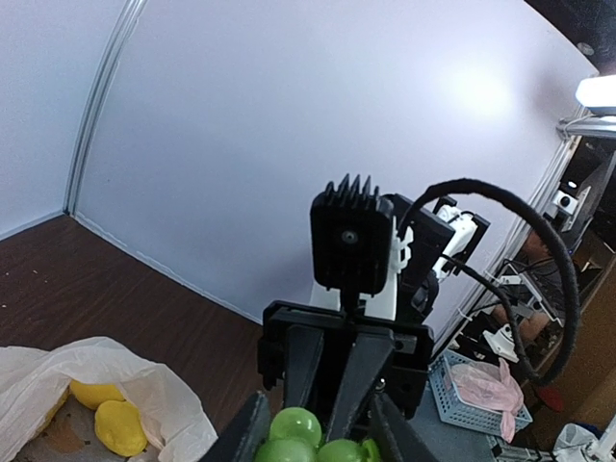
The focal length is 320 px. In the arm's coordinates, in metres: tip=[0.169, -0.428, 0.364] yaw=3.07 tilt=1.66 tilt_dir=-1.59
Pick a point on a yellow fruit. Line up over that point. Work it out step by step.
Yellow fruit: pixel (118, 428)
Spot straight below the gripper: below the picture
Error right in the picture ≈ -0.111 m
Error up in the picture ≈ 0.123 m
Picture right, in the arm's axes = (cos(yaw), sin(yaw)) = (cos(3.07), sin(3.07)) = (-0.997, 0.072)
Picture up, in the arm's axes = (-sin(yaw), cos(yaw)) = (-0.072, -0.997)
Move = error right · picture right + error up · picture up = -0.111 · (-0.997, 0.072) + 0.123 · (-0.072, -0.997) = (0.102, -0.131) m
Goal = tip + move = (0.169, -0.428) + (0.102, -0.131) = (0.271, -0.559) m
Distance to move = √(0.102² + (-0.131)²) = 0.166 m
Already lined up (within 0.02 m)? 0.166 ≥ 0.02, so no
